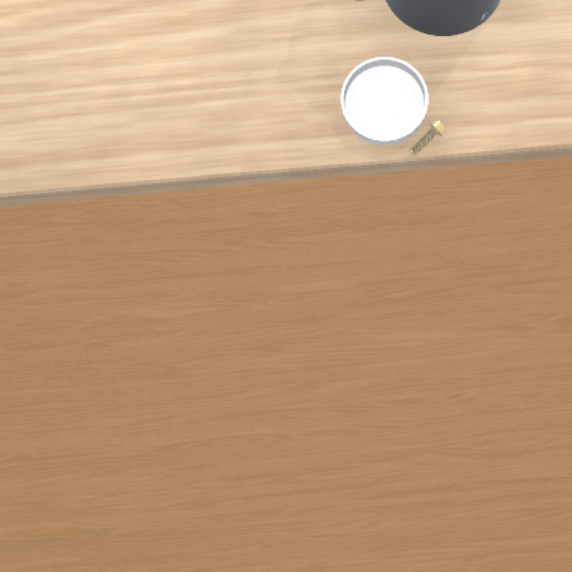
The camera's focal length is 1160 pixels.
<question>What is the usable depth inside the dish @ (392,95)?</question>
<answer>~1.1 cm.</answer>
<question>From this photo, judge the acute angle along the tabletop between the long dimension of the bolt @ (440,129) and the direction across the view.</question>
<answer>~44 deg.</answer>
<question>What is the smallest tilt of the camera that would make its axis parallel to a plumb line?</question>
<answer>~10 deg.</answer>
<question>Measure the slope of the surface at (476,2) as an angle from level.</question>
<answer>~89 deg.</answer>
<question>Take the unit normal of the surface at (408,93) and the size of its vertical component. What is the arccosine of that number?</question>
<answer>~0 deg.</answer>
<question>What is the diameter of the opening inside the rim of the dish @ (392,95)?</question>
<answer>~5.6 cm.</answer>
